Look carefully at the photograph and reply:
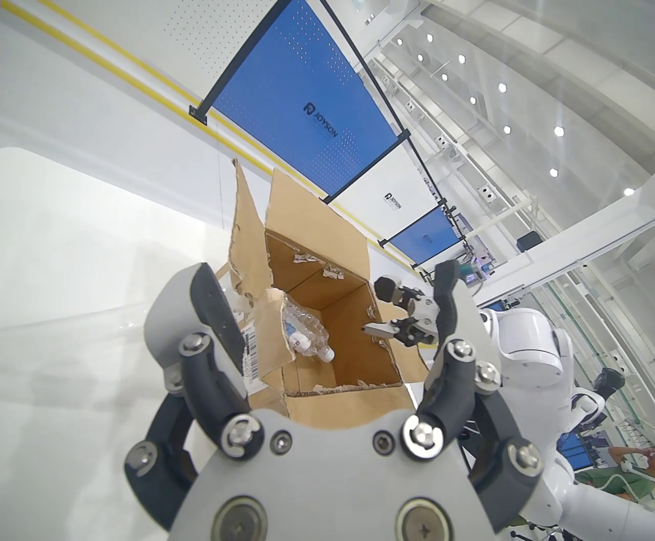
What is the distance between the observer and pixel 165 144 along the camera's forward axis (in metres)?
1.407

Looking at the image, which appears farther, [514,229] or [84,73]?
[514,229]

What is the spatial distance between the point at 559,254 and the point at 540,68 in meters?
3.694

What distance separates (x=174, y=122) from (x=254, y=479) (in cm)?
211.0

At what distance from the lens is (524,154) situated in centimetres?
531.7

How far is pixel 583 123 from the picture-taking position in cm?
417.5

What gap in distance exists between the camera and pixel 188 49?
1453mm

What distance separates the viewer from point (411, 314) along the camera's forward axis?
15.32 inches

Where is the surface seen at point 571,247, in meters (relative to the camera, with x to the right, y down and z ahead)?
(4.632, -0.466, 4.469)

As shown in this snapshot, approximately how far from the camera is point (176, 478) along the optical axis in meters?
0.063

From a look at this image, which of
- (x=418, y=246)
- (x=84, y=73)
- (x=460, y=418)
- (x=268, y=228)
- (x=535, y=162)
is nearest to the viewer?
(x=460, y=418)

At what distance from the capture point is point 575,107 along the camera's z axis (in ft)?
13.622

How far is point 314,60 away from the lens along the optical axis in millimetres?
1677

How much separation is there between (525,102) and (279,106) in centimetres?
576.4

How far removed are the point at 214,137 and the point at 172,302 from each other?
7.270 feet

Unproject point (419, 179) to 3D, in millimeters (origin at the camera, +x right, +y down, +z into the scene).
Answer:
(1062, -1117, 2958)

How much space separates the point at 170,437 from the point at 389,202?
3.355m

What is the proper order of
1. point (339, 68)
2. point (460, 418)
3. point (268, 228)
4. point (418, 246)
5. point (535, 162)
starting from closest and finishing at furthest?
1. point (460, 418)
2. point (268, 228)
3. point (339, 68)
4. point (418, 246)
5. point (535, 162)

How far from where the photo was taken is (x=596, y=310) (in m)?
5.099

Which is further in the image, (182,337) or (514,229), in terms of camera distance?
(514,229)

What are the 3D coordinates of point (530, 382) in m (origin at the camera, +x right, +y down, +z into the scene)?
(0.279, 0.157, 0.328)

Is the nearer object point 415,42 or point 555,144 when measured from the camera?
point 555,144

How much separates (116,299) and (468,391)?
0.404 meters
